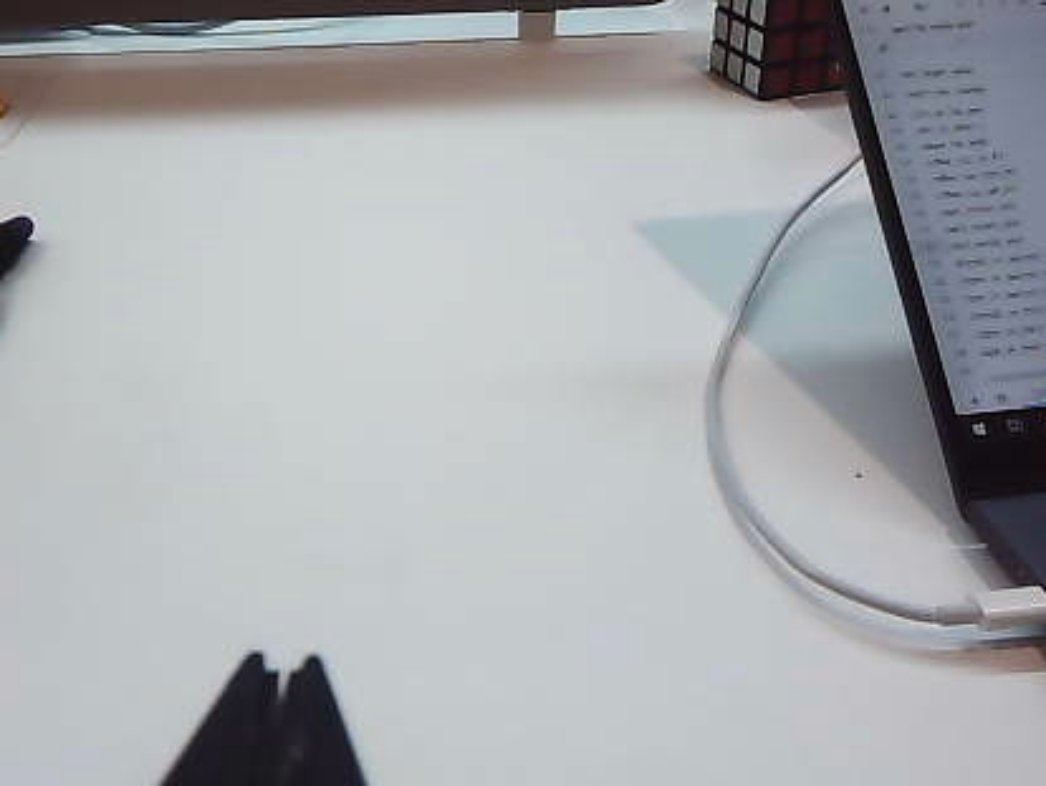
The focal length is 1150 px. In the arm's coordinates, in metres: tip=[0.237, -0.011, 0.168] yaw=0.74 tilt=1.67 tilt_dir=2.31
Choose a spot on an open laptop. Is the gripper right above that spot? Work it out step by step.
Open laptop: at (1042, 160)
Going straight down, the gripper lands: below the picture
Error right in the picture ≈ 0.208 m
Error up in the picture ≈ 0.283 m
Picture right, in the arm's axes = (cos(yaw), sin(yaw)) = (cos(0.74), sin(0.74)) = (0.738, 0.674)
Picture up, in the arm's axes = (-sin(yaw), cos(yaw)) = (-0.674, 0.738)
Move = error right × picture right + error up × picture up = 0.208 × (0.738, 0.674) + 0.283 × (-0.674, 0.738) = (-0.037, 0.349) m
Goal = tip + move = (0.237, -0.011) + (-0.037, 0.349) = (0.200, 0.338) m
Distance to move = √((-0.037)² + 0.349²) = 0.351 m
Lined up (within 0.02 m)? 0.351 ≥ 0.02, so no
